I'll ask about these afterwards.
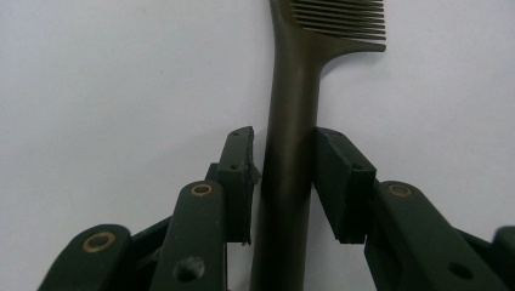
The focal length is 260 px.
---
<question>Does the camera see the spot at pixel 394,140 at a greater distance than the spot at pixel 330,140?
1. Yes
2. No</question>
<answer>1. Yes</answer>
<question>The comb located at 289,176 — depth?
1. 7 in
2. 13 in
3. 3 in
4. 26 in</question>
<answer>3. 3 in</answer>
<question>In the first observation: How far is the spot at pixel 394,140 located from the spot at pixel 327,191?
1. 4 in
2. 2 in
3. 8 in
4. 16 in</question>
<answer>2. 2 in</answer>
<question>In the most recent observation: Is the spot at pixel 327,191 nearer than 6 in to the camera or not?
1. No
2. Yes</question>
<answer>2. Yes</answer>
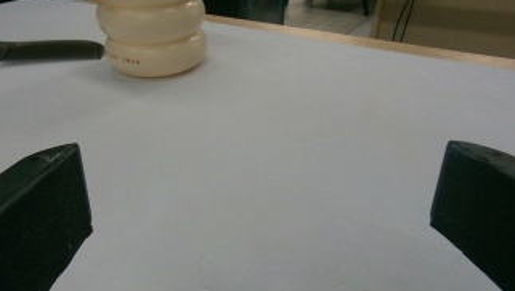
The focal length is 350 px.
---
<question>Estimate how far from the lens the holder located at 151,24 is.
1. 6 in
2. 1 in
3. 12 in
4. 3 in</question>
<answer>3. 12 in</answer>
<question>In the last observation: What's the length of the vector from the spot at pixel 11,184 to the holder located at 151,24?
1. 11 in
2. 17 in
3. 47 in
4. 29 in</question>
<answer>1. 11 in</answer>
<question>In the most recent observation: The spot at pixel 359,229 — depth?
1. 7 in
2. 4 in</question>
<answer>1. 7 in</answer>
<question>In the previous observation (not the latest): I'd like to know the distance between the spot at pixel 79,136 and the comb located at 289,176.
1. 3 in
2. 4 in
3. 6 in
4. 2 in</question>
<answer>2. 4 in</answer>
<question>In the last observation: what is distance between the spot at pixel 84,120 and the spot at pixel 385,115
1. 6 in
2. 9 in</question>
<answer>2. 9 in</answer>
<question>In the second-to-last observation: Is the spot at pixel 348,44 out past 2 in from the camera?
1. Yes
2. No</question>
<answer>1. Yes</answer>
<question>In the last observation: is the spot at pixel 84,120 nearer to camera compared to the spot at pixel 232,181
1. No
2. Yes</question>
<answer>1. No</answer>
